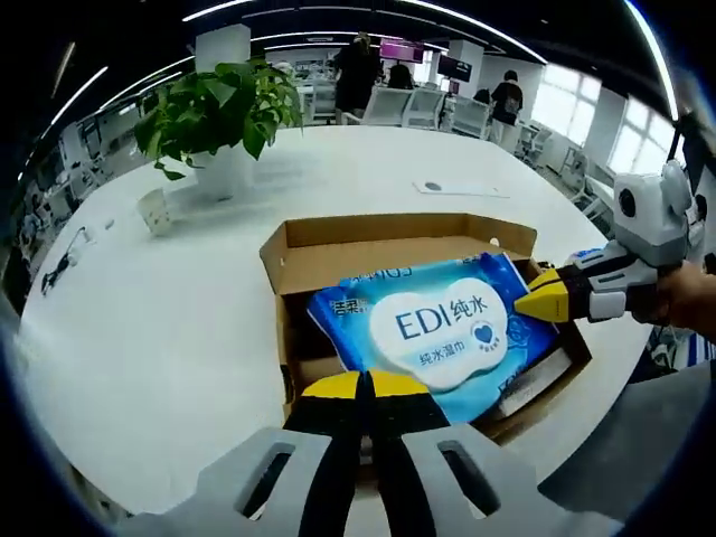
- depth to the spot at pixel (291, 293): 18.6 centimetres
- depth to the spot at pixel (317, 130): 82.7 centimetres
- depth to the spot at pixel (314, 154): 62.1 centimetres
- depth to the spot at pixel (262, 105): 37.4 centimetres
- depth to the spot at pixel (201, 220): 38.6 centimetres
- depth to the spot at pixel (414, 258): 26.6 centimetres
